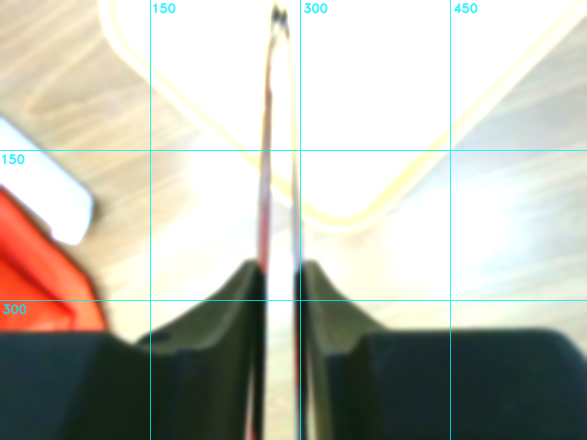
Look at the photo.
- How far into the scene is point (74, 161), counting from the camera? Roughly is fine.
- 27 cm
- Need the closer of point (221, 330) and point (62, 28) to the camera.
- Point (221, 330)
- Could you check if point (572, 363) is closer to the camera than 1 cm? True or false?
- False
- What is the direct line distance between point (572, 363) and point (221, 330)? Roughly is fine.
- 7 cm
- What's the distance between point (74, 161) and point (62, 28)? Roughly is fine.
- 9 cm
